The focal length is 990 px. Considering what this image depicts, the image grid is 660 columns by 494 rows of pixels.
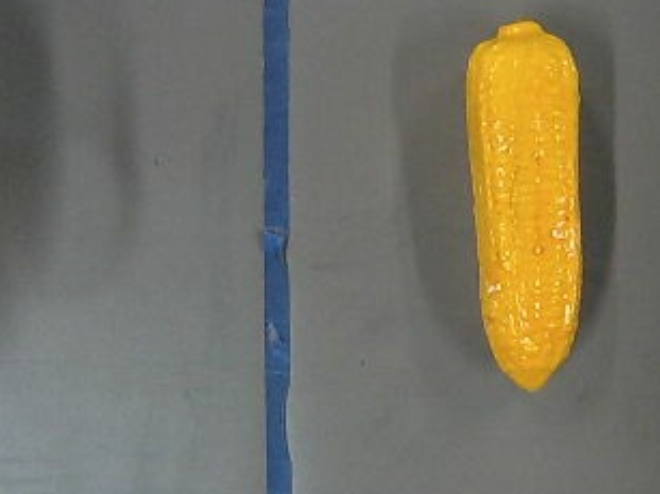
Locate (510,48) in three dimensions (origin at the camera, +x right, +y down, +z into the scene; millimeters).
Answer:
(66, -72, 364)

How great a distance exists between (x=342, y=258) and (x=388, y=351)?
4.2cm

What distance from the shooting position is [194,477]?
40.8 centimetres

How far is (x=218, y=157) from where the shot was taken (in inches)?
16.00

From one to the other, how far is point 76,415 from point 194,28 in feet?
0.528

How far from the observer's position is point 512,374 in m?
0.377

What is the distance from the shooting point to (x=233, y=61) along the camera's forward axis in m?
0.406

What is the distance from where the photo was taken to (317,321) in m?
0.404

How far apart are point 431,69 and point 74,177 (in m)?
0.147

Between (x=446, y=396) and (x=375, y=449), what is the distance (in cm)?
3.7

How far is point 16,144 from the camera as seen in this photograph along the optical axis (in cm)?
41.2

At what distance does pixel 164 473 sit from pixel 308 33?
0.610 feet

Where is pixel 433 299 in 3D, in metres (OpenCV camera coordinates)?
(0.042, 0.021, 0.401)

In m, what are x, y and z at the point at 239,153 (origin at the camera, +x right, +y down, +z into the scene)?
(-0.035, -0.037, 0.406)

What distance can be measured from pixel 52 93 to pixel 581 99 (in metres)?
0.208

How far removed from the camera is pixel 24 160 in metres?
0.412

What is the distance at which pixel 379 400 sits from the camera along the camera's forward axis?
1.321 ft

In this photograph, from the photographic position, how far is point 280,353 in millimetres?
406
